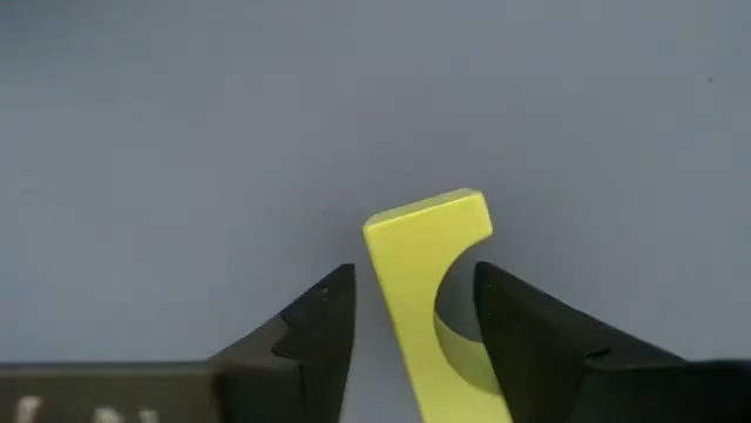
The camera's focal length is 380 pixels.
Q1. Is the yellow-green arch block seen at (425, 293) positioned less than 9.1mm from the arm's fingertips? Yes or no?
A1. no

